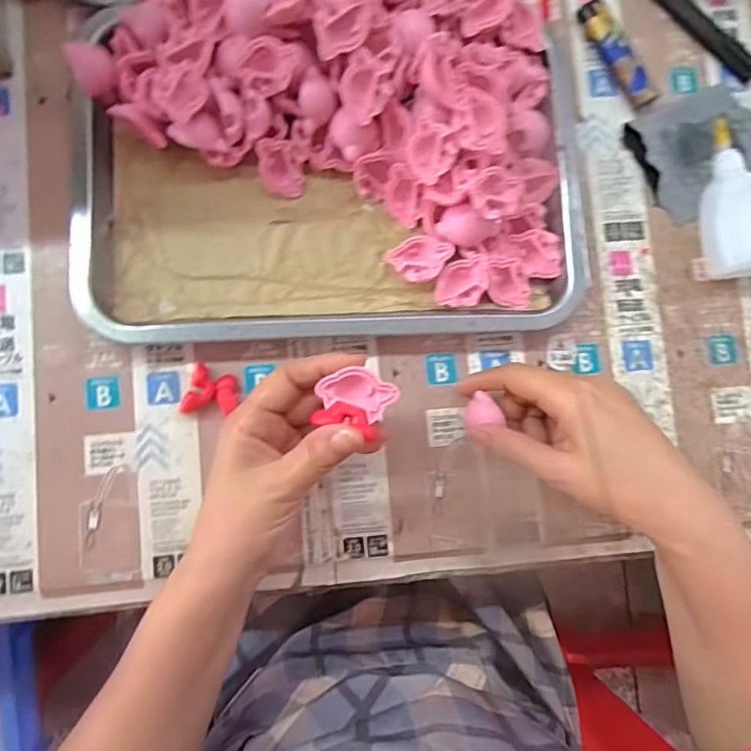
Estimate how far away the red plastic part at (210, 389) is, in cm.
31.4
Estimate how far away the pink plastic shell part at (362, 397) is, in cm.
25.2
